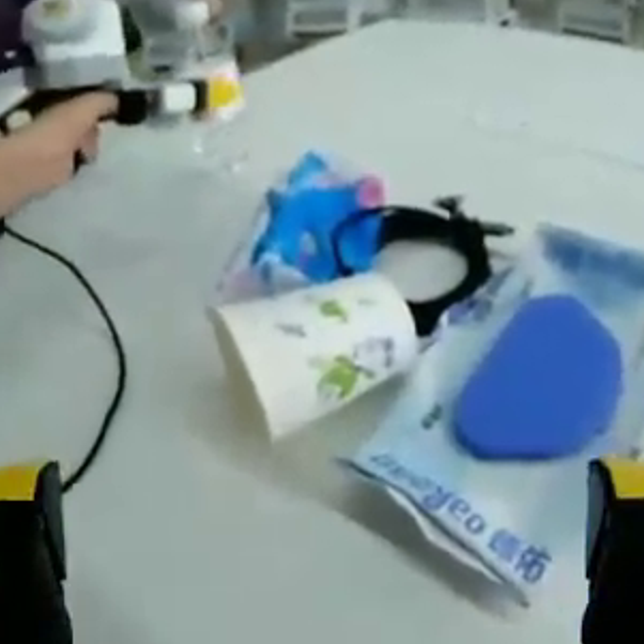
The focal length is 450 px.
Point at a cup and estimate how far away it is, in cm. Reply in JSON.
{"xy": [313, 356], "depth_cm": 18.3}
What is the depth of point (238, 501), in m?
0.19
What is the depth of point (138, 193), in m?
0.45
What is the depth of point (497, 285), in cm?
25.4
